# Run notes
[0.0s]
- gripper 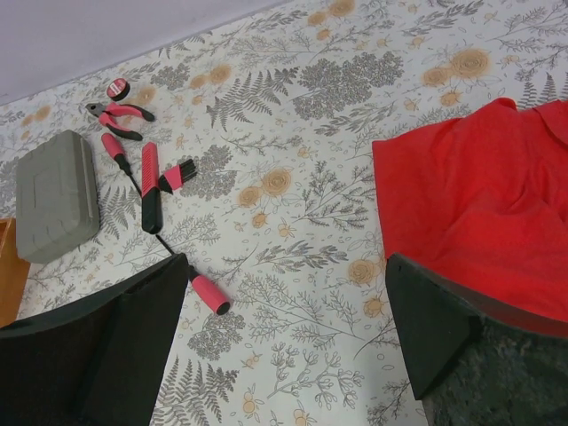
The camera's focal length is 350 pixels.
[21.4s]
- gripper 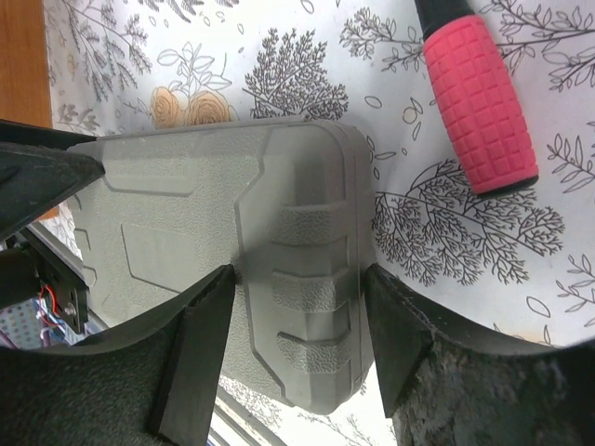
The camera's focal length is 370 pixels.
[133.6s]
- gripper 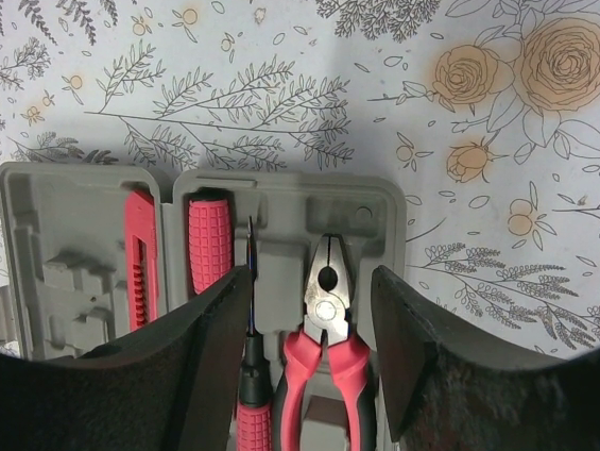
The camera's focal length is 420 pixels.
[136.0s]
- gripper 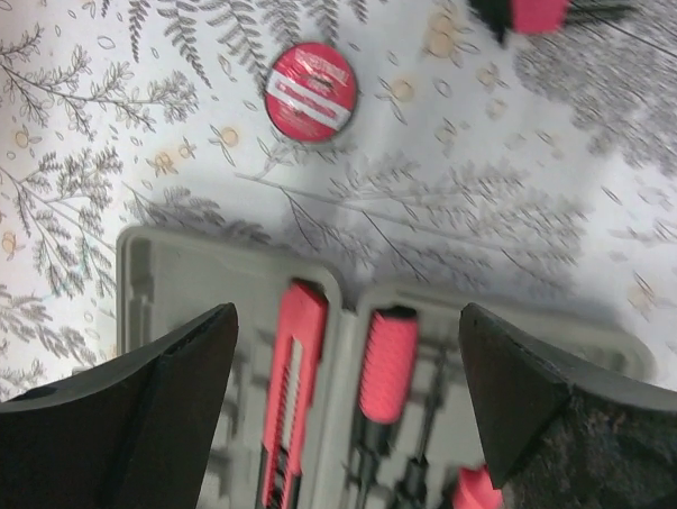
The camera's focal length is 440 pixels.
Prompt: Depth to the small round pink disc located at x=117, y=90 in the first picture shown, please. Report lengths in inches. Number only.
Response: 24.4

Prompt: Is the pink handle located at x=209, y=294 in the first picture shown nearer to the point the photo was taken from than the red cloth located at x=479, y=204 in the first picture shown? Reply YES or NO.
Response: NO

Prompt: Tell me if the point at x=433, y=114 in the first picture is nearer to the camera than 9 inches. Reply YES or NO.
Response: NO

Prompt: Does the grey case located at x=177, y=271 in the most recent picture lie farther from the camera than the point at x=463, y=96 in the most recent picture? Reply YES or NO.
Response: YES

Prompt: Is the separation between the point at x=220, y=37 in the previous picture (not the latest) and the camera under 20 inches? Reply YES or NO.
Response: YES

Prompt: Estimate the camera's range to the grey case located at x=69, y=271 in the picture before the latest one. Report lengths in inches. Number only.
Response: 10.3

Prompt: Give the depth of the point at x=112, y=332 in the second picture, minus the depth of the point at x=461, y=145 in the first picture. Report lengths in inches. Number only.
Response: -10.7

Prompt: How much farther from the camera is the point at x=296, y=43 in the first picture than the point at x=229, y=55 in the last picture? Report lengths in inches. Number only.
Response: 12.6

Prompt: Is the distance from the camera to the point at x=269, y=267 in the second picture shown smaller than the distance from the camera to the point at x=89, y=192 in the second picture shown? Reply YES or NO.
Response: YES

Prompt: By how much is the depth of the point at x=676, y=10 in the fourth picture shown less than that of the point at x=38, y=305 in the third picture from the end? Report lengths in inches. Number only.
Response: 12.7

